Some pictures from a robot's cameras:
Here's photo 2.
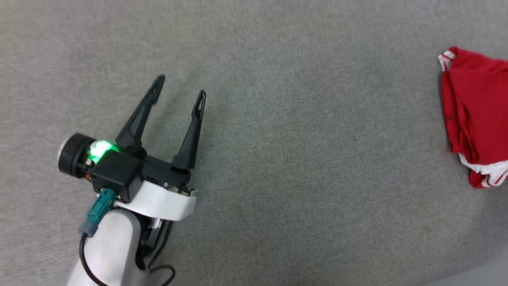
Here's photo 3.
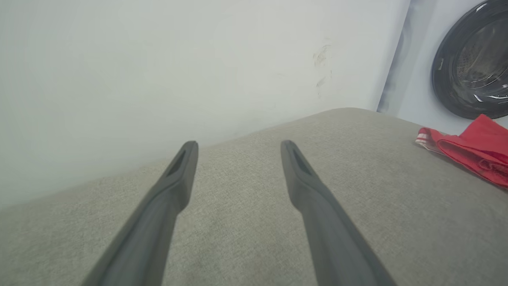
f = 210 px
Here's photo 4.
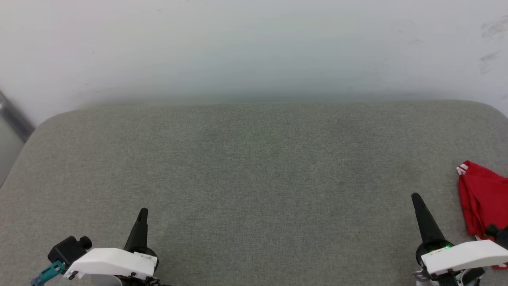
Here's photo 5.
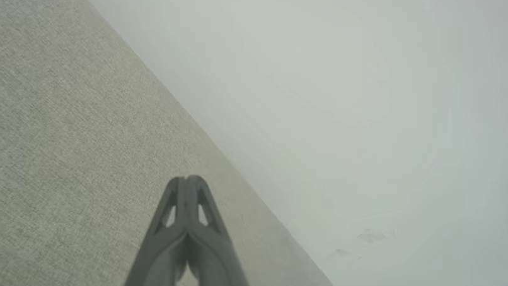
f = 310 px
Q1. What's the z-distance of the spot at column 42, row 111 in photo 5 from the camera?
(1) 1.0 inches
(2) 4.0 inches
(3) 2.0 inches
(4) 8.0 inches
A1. 4

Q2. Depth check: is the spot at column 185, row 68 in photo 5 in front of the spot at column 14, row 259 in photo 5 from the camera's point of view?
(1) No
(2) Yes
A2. 1

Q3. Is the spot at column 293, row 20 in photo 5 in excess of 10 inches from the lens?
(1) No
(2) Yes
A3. 2

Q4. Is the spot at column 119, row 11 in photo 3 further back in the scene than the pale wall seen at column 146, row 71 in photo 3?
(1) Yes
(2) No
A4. 2

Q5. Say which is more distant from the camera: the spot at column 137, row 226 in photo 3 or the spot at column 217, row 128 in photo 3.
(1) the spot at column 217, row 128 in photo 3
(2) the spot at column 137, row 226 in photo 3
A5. 1

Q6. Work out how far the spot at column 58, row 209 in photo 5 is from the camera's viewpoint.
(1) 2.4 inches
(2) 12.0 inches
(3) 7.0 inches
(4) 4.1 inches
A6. 3

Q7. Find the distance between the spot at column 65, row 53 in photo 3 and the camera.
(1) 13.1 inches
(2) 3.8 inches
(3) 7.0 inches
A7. 1

